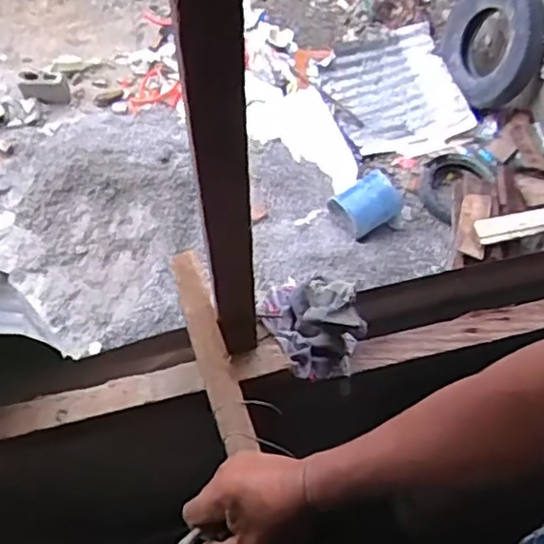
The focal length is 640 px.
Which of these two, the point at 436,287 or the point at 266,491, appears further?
the point at 436,287

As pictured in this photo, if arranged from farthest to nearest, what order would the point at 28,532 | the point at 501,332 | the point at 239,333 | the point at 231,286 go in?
the point at 28,532 > the point at 501,332 > the point at 239,333 > the point at 231,286

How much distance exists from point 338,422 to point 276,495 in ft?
1.883

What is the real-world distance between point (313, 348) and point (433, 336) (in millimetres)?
169

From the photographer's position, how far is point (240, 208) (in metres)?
0.573

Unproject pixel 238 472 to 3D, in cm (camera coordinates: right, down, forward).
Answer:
(-3.0, 17.9, 56.5)

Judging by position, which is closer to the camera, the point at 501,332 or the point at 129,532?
the point at 501,332

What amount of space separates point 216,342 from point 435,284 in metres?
0.381

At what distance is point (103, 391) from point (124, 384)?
0.025m

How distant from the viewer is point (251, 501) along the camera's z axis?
0.550m

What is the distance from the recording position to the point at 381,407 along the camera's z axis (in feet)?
3.661

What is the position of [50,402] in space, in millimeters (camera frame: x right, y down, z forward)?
(-256, 152, 754)

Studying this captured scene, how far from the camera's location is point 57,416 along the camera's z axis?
2.436ft

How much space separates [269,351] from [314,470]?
251mm

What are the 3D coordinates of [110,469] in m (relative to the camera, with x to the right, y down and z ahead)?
(-0.238, 0.293, 0.951)

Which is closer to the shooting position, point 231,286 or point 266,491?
point 266,491

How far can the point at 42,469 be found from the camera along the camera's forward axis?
3.020 ft

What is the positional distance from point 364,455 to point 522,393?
0.151 meters

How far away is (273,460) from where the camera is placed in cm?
59.5

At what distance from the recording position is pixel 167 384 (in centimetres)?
76.6

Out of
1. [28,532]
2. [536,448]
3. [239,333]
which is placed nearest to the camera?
[536,448]

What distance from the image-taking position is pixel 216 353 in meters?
0.696

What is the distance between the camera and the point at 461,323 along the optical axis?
0.868 metres
